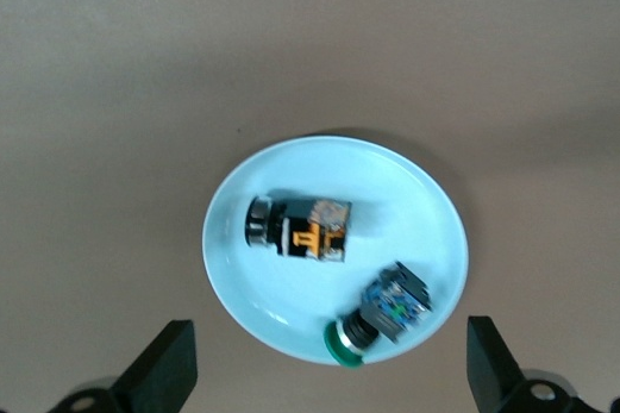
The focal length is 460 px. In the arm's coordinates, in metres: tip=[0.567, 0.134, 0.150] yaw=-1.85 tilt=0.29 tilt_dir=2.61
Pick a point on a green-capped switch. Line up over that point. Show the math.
Green-capped switch: at (382, 312)
Where the gripper would land: (364, 162)
Gap right in the image: about 0.013 m
Gap up in the image: about -0.100 m
Image right, in the arm's axes = (cos(yaw), sin(yaw)) = (cos(-1.85), sin(-1.85)) = (-0.276, -0.961)
Image up, in the arm's axes = (-sin(yaw), cos(yaw)) = (0.961, -0.276)
Move = gap right * image right + gap up * image up = 0.013 * (-0.276, -0.961) + (-0.100) * (0.961, -0.276) = (-0.100, 0.015) m
New position = tip + move = (0.567, 0.134) + (-0.100, 0.015) = (0.467, 0.149) m
Distance to move = sqrt((-0.100)^2 + 0.015^2) = 0.101 m
Lined up to begin with (within 0.02 m)? 0.101 >= 0.02, so no
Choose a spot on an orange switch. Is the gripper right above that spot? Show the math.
Orange switch: at (299, 226)
Where the gripper would land: (364, 162)
Gap right in the image: about -0.040 m
Gap up in the image: about -0.031 m
Image right, in the arm's axes = (cos(yaw), sin(yaw)) = (cos(-1.85), sin(-1.85)) = (-0.276, -0.961)
Image up, in the arm's axes = (-sin(yaw), cos(yaw)) = (0.961, -0.276)
Move = gap right * image right + gap up * image up = -0.040 * (-0.276, -0.961) + (-0.031) * (0.961, -0.276) = (-0.019, 0.047) m
New position = tip + move = (0.567, 0.134) + (-0.019, 0.047) = (0.548, 0.181) m
Distance to move = sqrt((-0.019)^2 + 0.047^2) = 0.051 m
Lined up (within 0.02 m)? 0.051 >= 0.02, so no
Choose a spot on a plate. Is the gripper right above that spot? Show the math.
Plate: at (277, 298)
Where the gripper would land: (364, 162)
Gap right in the image: about -0.067 m
Gap up in the image: about -0.111 m
Image right, in the arm's axes = (cos(yaw), sin(yaw)) = (cos(-1.85), sin(-1.85)) = (-0.276, -0.961)
Image up, in the arm's axes = (-sin(yaw), cos(yaw)) = (0.961, -0.276)
Move = gap right * image right + gap up * image up = -0.067 * (-0.276, -0.961) + (-0.111) * (0.961, -0.276) = (-0.088, 0.095) m
New position = tip + move = (0.567, 0.134) + (-0.088, 0.095) = (0.479, 0.229) m
Distance to move = sqrt((-0.088)^2 + 0.095^2) = 0.129 m
Lined up (within 0.02 m)? 0.129 >= 0.02, so no
